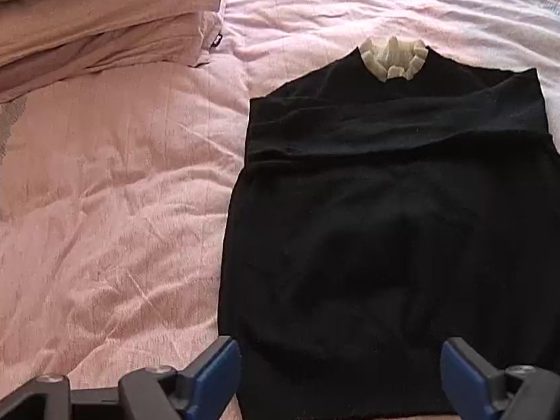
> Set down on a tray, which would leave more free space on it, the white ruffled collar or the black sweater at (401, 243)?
the white ruffled collar
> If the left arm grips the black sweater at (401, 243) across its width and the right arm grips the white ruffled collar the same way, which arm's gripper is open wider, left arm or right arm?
left arm
